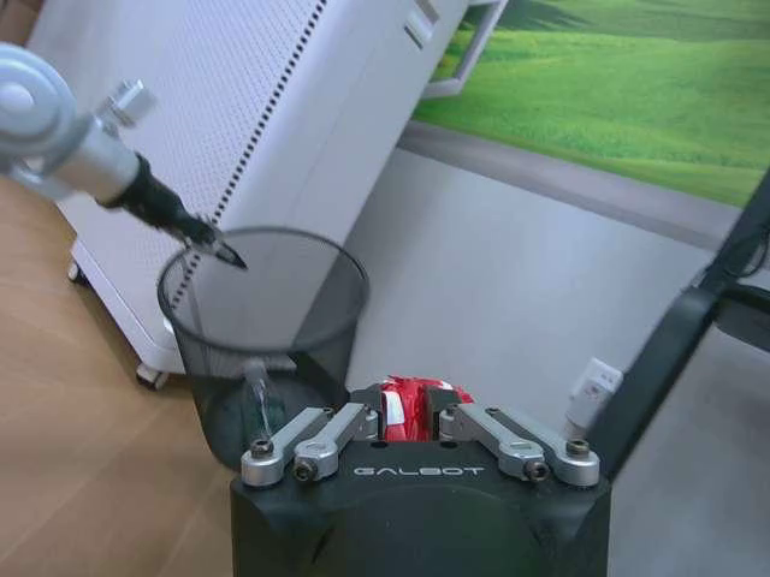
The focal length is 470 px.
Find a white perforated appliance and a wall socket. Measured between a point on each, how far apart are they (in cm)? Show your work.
White perforated appliance: at (286, 96), depth ≈ 76.6 cm
Wall socket: at (599, 379), depth ≈ 83.4 cm
Difference across the image ≈ 72.4 cm
Depth difference = 83.4 − 76.6 = 6.8 cm
Total distance = √(difference across the image² + depth difference²) = √(72.4² + 6.8²) = 72.7 cm
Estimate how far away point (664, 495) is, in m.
0.752
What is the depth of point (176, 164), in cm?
90.8
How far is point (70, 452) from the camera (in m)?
0.623
